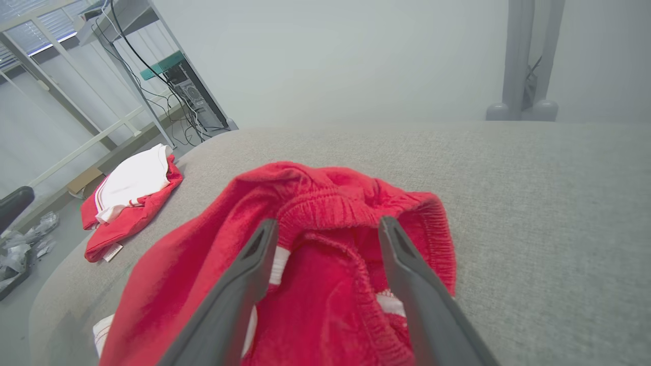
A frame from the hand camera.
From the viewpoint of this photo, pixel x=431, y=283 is 7.1 cm away.
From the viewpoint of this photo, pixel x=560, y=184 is 17.4 cm away.
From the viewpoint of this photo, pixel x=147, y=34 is 219.4 cm away.
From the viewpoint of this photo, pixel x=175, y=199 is 37.0 cm away.
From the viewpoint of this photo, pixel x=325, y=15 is 53.6 cm away.
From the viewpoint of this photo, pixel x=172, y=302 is 12.4 cm away.
